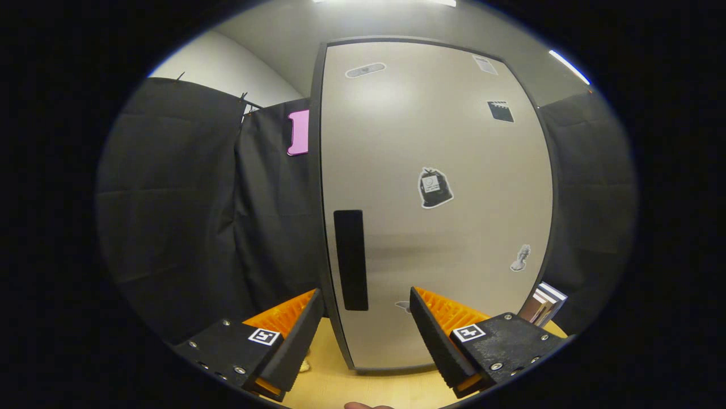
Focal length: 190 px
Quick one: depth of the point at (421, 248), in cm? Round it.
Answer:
22 cm
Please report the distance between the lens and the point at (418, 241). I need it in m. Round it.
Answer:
0.22 m
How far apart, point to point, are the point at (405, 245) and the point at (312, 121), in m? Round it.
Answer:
0.22 m
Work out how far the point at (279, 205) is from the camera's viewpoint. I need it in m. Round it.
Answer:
0.90 m
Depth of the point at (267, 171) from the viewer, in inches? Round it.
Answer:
36 in
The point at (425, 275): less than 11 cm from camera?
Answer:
No
